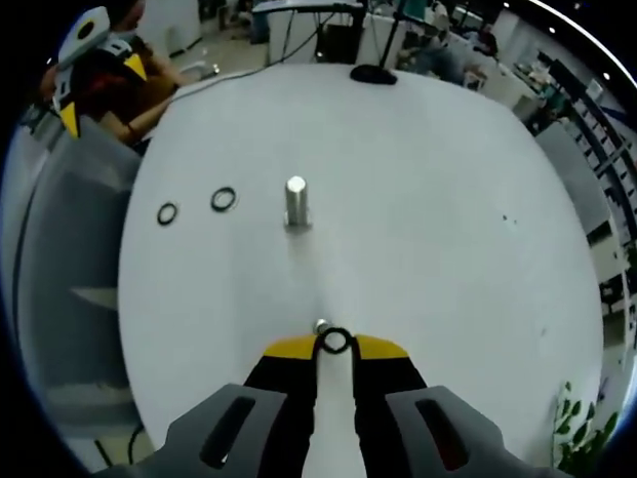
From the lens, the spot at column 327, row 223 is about 24cm away.
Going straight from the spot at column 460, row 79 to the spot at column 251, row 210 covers 246cm.
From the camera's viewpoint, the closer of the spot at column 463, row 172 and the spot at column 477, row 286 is the spot at column 477, row 286.
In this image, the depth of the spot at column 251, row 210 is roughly 24cm.
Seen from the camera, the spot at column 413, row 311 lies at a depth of 20cm.
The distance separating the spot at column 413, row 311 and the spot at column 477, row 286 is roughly 10cm.
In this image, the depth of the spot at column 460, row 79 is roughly 139cm.
